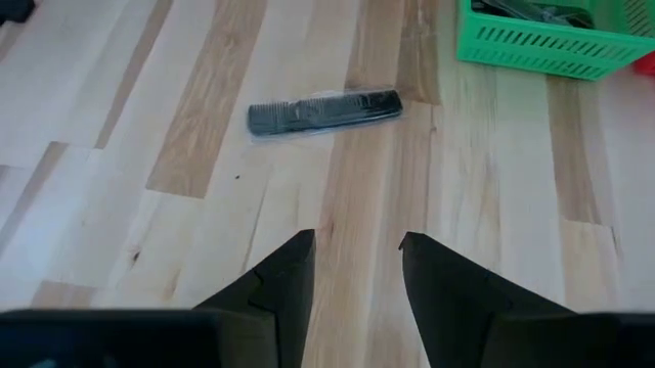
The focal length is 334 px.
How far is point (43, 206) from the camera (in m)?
0.241
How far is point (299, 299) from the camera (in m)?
0.078
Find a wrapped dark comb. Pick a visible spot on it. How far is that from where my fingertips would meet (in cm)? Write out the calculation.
Where the fingertips would meet: at (360, 241), depth ≈ 10.9 cm
Wrapped dark comb: at (326, 110), depth ≈ 27.6 cm
Ahead = object depth - fingertip depth = 27.6 - 10.9 = 16.7 cm
Right of the fingertips ≈ -1.2 cm
Down from the fingertips ≈ -8.0 cm
Straight-line distance = √(ahead² + right² + down²) = √(16.7² + (-1.2)² + (-8.0)²) = 18.6 cm
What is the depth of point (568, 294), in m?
0.226
